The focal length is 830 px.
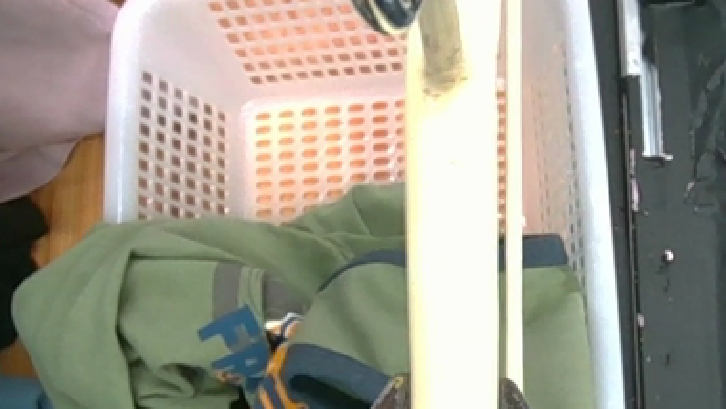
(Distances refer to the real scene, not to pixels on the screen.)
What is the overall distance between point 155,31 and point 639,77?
0.297 meters

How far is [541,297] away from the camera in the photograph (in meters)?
0.399

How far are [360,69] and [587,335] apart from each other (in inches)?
9.44

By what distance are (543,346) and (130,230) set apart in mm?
213

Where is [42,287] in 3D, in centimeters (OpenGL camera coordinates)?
(-15.6, -4.2, -42.6)

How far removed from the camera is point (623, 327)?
493mm

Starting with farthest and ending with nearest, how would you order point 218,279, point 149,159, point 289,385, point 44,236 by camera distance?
point 44,236, point 149,159, point 218,279, point 289,385

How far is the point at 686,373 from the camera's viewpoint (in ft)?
1.560

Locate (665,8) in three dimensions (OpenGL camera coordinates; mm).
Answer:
(198, 128, -535)

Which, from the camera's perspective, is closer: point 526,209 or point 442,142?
point 442,142

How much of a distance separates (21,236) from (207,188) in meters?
0.121

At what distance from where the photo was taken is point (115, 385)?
39.5 cm

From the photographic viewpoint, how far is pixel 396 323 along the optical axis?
369mm

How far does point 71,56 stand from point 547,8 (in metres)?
0.265

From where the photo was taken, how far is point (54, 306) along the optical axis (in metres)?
0.414

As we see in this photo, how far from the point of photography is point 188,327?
15.53 inches

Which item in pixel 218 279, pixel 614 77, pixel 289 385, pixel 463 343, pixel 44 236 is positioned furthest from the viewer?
pixel 44 236

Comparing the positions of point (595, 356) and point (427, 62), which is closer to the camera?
point (427, 62)

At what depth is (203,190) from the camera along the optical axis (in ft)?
1.757

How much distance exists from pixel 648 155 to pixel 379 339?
0.246 meters

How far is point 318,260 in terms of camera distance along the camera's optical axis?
0.492 m

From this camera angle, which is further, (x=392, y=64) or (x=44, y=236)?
(x=44, y=236)

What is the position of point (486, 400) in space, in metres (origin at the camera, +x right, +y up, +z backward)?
(0.017, -0.027, -0.109)
